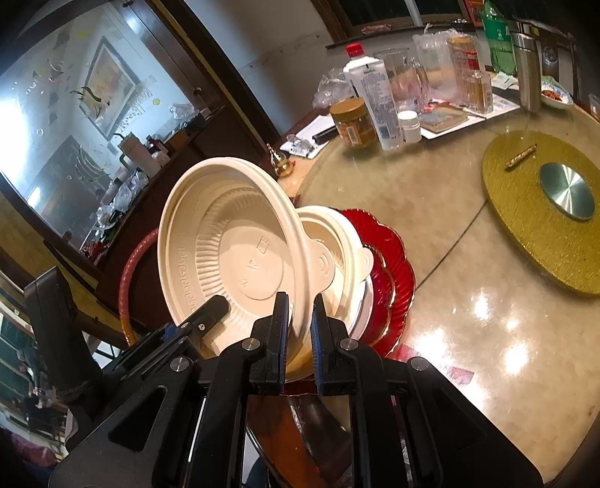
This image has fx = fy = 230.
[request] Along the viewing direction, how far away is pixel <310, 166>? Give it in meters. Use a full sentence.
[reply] Pixel <310, 166> lies at roughly 0.48m from the camera.
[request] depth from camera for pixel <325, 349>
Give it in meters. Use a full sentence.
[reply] From the lens, pixel <325, 349> is about 0.08m away.
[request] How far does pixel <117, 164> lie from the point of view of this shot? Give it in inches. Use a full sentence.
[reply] Relative to the camera, pixel <117, 164> sits at a depth of 33in.
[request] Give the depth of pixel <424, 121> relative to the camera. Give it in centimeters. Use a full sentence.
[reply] Along the camera's viewing axis, pixel <424, 121> is 33cm out.
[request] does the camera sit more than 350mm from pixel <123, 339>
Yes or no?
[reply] yes
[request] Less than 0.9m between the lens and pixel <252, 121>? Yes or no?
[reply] no
